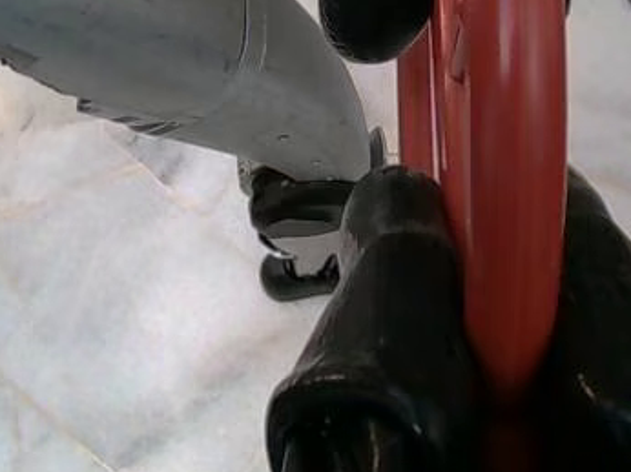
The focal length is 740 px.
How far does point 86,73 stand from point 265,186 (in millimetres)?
176

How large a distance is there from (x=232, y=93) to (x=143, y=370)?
62.5cm

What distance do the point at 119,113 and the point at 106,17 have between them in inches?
1.93

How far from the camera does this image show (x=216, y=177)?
3.078ft

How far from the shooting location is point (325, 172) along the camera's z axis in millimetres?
412

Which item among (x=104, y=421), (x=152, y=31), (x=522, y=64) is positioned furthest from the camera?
(x=104, y=421)

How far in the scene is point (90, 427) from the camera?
2.836ft

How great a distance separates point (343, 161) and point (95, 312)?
0.587 metres

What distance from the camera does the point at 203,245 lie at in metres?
0.909

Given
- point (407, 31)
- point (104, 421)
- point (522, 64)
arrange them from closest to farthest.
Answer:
point (522, 64) < point (407, 31) < point (104, 421)

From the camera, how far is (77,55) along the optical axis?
264 mm

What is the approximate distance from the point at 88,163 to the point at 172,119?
72.1cm

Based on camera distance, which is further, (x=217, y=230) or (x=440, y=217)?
(x=217, y=230)

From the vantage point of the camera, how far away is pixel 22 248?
0.963m

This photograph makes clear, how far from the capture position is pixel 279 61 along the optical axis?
31.5 cm

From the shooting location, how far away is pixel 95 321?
90.7cm

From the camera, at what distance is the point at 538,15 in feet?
0.180

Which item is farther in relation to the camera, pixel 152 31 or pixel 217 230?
pixel 217 230

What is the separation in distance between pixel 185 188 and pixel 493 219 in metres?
0.905

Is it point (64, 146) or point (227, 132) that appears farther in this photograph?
point (64, 146)

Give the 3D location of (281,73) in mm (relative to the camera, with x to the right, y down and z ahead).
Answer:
(-14, -71, 318)

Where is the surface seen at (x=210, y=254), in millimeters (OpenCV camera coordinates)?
(-123, 19, 903)

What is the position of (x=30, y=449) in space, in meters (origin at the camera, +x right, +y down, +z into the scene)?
(-0.314, 0.235, 0.873)
